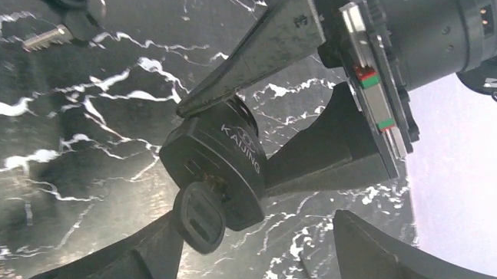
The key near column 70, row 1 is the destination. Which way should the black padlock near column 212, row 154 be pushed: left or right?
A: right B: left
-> B
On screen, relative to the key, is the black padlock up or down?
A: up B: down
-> B
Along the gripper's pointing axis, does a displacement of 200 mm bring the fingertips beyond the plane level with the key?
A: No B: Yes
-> B
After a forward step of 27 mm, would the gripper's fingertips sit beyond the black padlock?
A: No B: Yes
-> B
